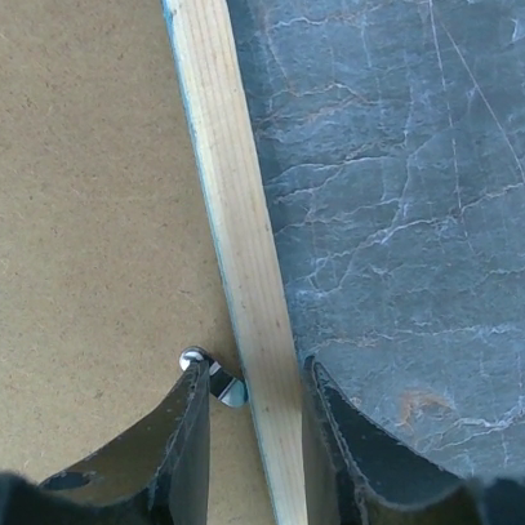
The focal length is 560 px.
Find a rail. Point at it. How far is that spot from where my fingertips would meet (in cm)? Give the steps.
Where the fingertips would meet: pixel (258, 374), depth: about 15.0 cm
Rail: pixel (231, 168), depth: about 14.8 cm
Ahead = object depth - fingertip depth = 14.8 - 15.0 = -0.2 cm
Right of the fingertips: about -0.7 cm
Down from the fingertips: about -5.5 cm
Straight-line distance = sqrt(ahead^2 + right^2 + down^2) = sqrt((-0.2)^2 + (-0.7)^2 + (-5.5)^2) = 5.5 cm
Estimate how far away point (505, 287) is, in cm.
17.5
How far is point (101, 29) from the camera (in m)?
0.144
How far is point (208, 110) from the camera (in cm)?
14.5
